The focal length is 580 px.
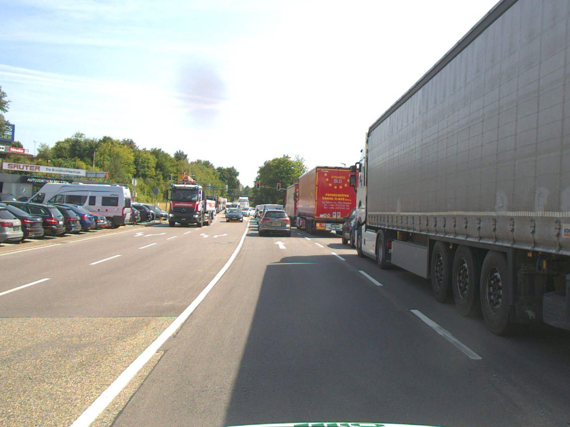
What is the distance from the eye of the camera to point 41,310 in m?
8.94

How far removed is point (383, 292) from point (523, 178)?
5.12m

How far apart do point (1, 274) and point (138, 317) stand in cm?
688

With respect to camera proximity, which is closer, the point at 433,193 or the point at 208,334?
the point at 208,334

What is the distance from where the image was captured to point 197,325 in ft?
25.5

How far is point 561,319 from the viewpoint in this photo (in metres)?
5.75

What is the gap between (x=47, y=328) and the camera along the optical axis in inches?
301

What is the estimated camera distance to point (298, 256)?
19.2 meters

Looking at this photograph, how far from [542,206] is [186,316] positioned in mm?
4980

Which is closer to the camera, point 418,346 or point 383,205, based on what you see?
point 418,346

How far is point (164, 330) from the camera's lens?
740cm

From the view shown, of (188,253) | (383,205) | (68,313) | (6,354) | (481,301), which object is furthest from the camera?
(188,253)

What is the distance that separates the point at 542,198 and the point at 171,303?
6014 millimetres

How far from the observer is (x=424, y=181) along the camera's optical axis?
1058 centimetres

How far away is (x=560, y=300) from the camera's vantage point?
5771 millimetres

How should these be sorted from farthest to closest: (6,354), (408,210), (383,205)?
(383,205)
(408,210)
(6,354)

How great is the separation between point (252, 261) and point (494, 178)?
10.8 meters

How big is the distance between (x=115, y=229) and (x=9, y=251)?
1630 centimetres

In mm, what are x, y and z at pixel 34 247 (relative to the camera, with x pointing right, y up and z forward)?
(-9223, -1206, 21574)

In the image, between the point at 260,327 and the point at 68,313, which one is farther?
the point at 68,313

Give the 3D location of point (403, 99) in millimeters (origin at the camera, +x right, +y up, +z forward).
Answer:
(2611, 2397, 12589)

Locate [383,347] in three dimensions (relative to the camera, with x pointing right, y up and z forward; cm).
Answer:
(111, -143, 641)

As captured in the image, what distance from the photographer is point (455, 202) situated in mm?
8782
